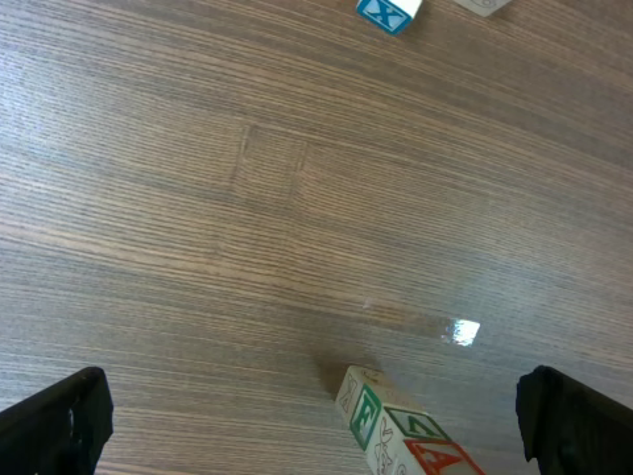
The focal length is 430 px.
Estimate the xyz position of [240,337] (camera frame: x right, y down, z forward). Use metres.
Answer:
(-0.047, 0.062, 0.268)

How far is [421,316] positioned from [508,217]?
0.307ft

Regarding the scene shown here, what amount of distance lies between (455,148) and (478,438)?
21.3 cm

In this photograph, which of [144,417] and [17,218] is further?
[144,417]

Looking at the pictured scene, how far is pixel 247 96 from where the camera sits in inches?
10.04

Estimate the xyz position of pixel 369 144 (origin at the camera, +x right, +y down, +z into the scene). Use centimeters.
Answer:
(3.4, -5.9, 27.4)

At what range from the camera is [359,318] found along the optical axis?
0.932 feet

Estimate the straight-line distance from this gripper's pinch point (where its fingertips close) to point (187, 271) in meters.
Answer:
0.180

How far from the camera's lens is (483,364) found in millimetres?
309

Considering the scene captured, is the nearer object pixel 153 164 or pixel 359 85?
pixel 153 164

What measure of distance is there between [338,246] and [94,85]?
0.168 m

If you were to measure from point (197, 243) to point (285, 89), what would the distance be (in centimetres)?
10.7

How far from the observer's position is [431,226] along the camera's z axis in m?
0.289

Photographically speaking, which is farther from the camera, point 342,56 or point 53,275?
point 342,56

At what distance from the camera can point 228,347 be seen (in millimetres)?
267

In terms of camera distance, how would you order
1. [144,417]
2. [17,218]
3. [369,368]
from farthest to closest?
[369,368] > [144,417] > [17,218]

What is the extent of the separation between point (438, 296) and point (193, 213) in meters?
0.171

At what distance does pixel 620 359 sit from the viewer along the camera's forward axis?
336mm

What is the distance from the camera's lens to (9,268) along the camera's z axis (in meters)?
0.237

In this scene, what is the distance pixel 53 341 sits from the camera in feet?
0.804

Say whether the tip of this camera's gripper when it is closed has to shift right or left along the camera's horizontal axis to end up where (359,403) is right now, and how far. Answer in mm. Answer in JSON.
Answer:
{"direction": "right", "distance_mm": 25}

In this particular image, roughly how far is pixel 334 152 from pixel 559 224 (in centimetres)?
17.8

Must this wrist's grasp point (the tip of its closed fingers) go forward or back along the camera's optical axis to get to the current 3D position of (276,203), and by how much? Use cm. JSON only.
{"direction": "forward", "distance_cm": 17.0}

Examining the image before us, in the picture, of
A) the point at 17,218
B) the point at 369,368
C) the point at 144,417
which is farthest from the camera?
the point at 369,368

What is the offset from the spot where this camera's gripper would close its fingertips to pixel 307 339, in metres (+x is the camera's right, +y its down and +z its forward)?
(-0.006, 0.032, 0.183)

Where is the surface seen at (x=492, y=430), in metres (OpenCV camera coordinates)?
(0.132, 0.144, 0.316)

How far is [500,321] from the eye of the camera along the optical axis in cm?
30.8
